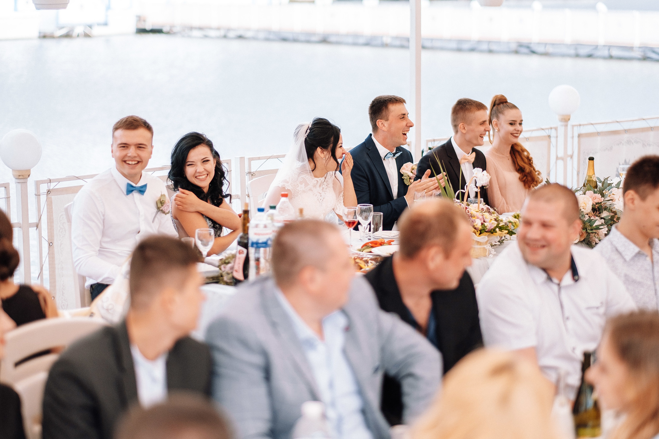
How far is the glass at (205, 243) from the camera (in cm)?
616.2
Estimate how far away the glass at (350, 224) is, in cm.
693.5
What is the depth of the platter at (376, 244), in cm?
645.9
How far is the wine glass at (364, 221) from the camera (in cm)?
713.6
